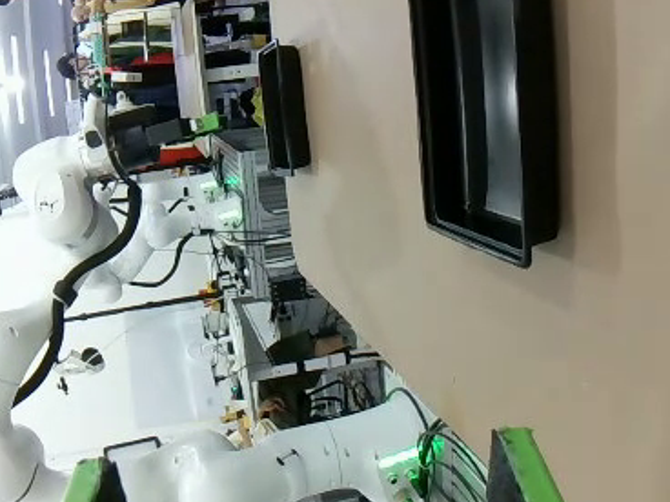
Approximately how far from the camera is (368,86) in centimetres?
63.3

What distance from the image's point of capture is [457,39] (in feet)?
1.432

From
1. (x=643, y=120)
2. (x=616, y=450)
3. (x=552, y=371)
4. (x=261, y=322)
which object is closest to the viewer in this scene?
(x=643, y=120)

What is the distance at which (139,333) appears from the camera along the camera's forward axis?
107.03 inches

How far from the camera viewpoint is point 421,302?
59.3cm

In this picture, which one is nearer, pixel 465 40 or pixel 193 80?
pixel 465 40

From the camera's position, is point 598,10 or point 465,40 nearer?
point 598,10

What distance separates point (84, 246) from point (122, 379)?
2.018 meters

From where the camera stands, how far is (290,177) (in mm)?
1038

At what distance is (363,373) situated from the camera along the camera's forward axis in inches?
126.77

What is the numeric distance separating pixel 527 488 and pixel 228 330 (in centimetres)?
269.6

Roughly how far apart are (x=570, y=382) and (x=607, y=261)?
87 mm

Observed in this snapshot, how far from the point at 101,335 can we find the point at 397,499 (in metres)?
2.145

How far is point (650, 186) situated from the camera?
0.942 feet

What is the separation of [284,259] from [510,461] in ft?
8.910

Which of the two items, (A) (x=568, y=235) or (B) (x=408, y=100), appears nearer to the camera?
(A) (x=568, y=235)

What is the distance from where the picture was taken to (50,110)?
703.6cm

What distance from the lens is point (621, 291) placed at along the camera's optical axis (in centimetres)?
31.9

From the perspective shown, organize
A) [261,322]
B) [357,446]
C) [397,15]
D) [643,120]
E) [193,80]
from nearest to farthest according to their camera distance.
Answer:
1. [643,120]
2. [397,15]
3. [357,446]
4. [193,80]
5. [261,322]

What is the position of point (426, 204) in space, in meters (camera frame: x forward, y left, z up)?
(0.473, -0.066, 0.034)

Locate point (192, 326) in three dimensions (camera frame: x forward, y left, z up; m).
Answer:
(2.766, 0.614, -0.321)

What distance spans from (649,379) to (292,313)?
2.975 metres

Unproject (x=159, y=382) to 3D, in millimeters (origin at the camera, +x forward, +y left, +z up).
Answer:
(2643, 735, -546)
